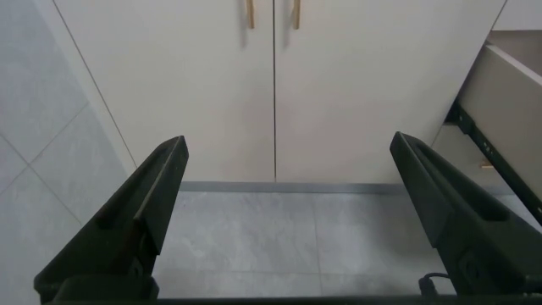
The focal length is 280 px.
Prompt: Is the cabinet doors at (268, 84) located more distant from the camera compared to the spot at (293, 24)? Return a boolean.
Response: True

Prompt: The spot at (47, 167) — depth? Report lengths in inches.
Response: Approximately 19.9 in.

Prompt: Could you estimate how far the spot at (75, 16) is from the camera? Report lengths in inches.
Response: Approximately 19.1 in.

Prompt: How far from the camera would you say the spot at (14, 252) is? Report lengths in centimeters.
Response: Approximately 44.8 cm.

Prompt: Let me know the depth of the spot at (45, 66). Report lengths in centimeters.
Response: Approximately 49.6 cm.

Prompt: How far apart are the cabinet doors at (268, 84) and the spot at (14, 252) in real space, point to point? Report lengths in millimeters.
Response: Approximately 533 mm.

